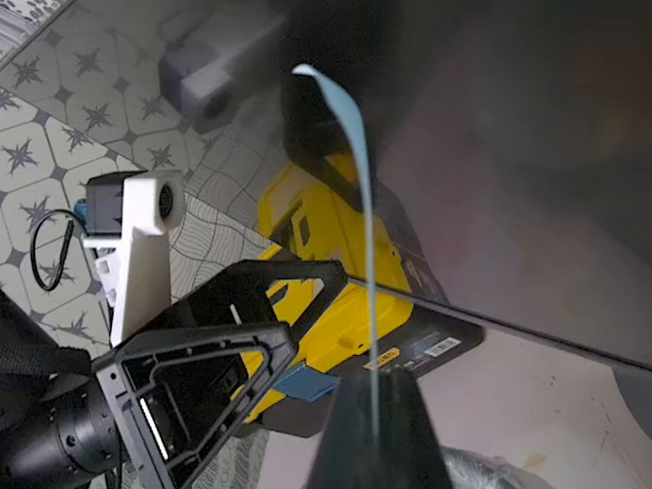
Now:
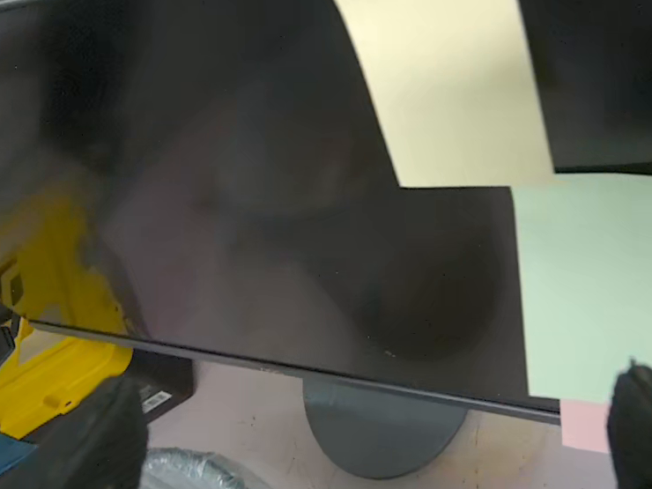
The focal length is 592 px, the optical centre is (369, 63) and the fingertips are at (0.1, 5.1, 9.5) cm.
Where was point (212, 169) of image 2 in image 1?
[470, 108]
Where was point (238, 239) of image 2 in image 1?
[508, 184]
